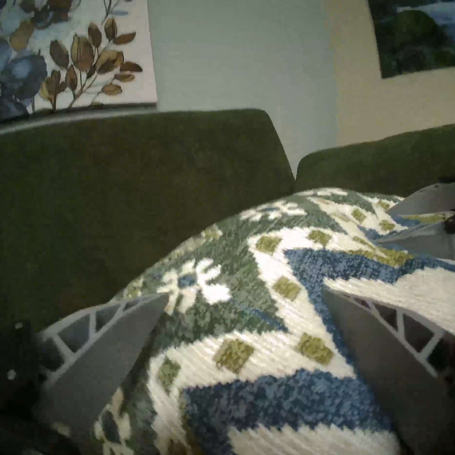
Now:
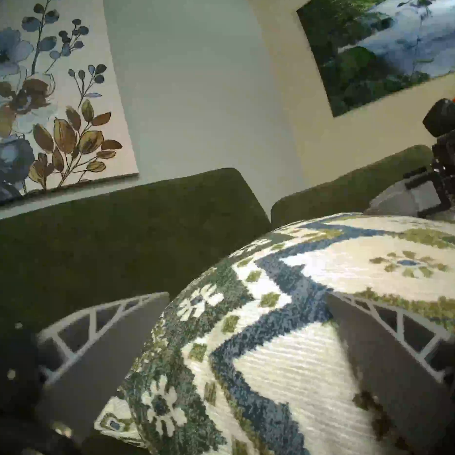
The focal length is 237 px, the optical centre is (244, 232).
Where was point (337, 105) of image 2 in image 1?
[388, 64]
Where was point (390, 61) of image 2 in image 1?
[450, 34]
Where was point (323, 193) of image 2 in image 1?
[364, 152]
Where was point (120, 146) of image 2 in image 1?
[140, 70]
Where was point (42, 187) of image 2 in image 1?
[52, 106]
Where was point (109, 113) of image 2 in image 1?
[134, 33]
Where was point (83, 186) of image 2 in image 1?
[95, 109]
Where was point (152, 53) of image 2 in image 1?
out of view
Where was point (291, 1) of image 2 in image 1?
out of view
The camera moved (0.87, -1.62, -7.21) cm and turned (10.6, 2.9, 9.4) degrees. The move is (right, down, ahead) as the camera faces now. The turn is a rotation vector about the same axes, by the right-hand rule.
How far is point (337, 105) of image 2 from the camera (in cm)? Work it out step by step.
In image 1: (388, 64)
Lens distortion: too large to triangulate
Depth by eye ≈ 145.4 cm
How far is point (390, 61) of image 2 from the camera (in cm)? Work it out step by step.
In image 1: (450, 34)
Lens distortion: too large to triangulate
Depth by eye ≈ 113.7 cm
